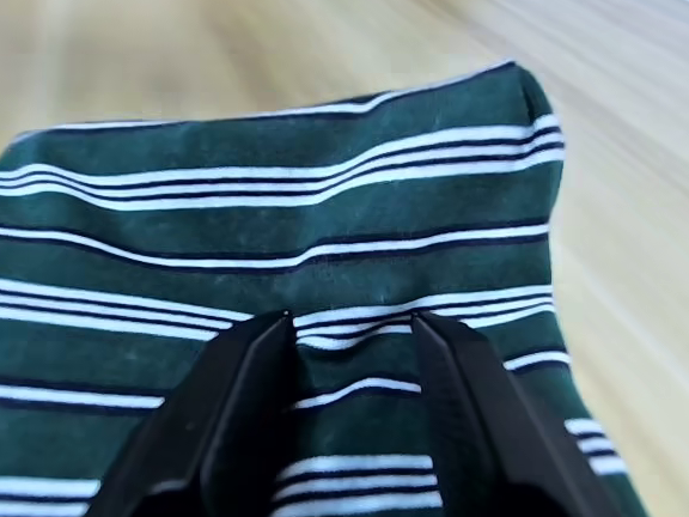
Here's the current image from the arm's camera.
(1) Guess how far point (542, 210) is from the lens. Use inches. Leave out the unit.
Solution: 4.4
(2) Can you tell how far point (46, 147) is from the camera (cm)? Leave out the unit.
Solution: 12.5
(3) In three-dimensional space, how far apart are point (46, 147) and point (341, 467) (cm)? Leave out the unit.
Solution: 13.7
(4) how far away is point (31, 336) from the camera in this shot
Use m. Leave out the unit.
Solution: 0.093
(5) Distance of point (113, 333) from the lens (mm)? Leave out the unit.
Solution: 97
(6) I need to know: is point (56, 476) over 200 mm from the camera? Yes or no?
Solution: No
